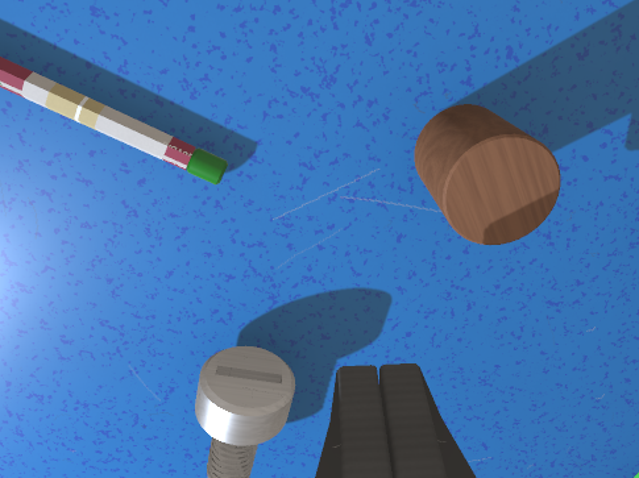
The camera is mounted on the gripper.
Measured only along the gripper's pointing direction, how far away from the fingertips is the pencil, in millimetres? 59
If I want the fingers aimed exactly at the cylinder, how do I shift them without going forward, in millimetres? 32 to the right and 53 up
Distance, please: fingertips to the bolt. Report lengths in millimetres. 68
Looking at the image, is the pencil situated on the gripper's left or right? left
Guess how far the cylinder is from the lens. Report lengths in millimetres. 138
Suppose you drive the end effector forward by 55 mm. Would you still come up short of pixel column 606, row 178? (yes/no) yes
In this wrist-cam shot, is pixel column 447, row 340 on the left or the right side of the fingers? right
